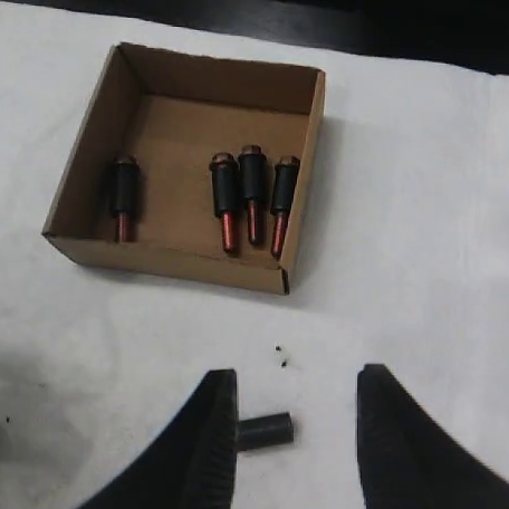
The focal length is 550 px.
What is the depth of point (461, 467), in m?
0.080
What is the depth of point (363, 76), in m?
0.425
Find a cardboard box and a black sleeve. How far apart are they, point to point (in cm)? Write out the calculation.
Cardboard box: pixel (174, 258), depth ≈ 32.2 cm
Black sleeve: pixel (266, 432), depth ≈ 31.4 cm
Offset across the image ≈ 11.3 cm
Depth offset = 32.2 − 31.4 = 0.8 cm
Total distance = √(offset across the image² + depth offset²) = √(11.3² + 0.8²) = 11.3 cm
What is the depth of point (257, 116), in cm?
41.3
